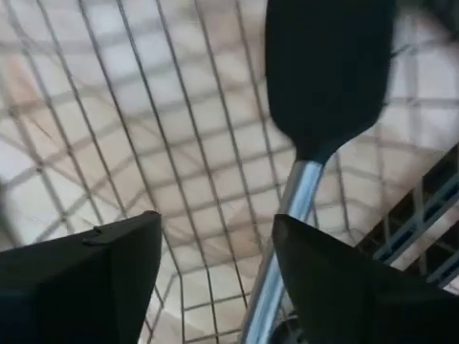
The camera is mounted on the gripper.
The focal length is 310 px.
<question>Measuring x from the photo's centre, increasing to the left, is the black spatula @ <330, 34>'s horizontal error positive or negative?
A. negative
B. positive</question>
<answer>A</answer>
<question>With pixel x growing to the right, is the gripper's x-coordinate larger or smaller than the black spatula @ <330, 34>'s in the camera image?
A. larger
B. smaller</question>
<answer>B</answer>
